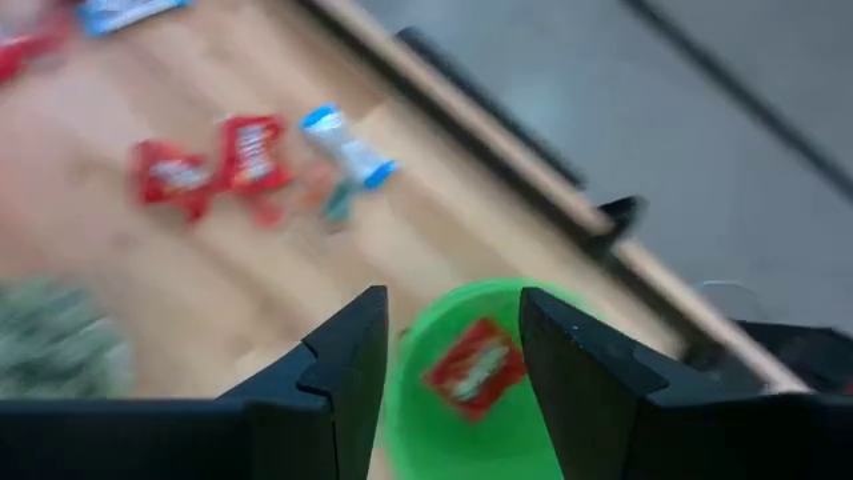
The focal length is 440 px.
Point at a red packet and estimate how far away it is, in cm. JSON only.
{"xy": [477, 368], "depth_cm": 39.6}
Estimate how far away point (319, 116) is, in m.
0.42
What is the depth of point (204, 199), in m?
0.39
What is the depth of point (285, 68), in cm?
43.4
